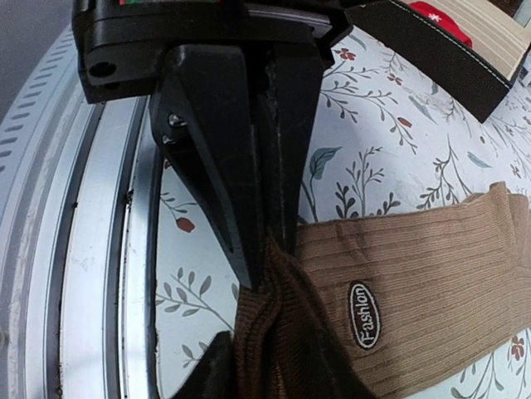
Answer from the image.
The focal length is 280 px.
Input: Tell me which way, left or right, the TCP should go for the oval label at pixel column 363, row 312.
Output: right
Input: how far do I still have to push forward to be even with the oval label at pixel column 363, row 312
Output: 1.2 centimetres
